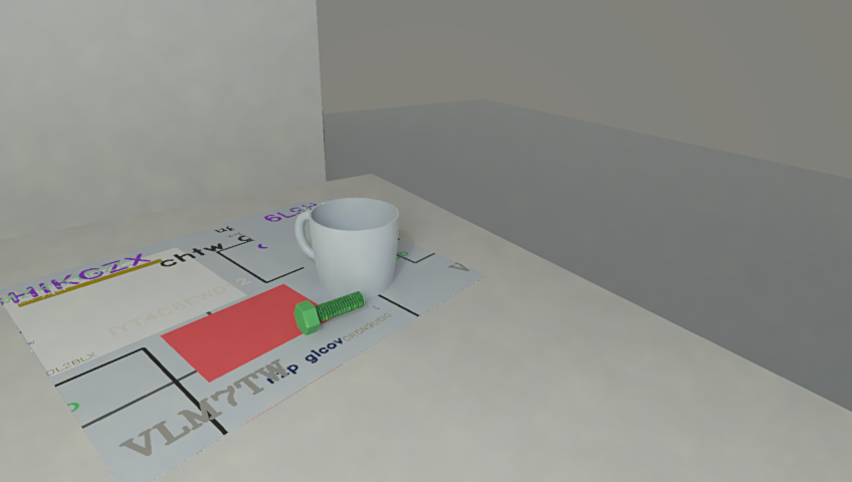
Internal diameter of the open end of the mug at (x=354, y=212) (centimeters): 8.3
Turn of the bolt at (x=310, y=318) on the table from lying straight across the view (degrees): 38
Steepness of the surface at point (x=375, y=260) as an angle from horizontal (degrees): 86
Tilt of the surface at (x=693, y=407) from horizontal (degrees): 0
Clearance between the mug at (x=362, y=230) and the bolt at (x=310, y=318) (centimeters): 1.1
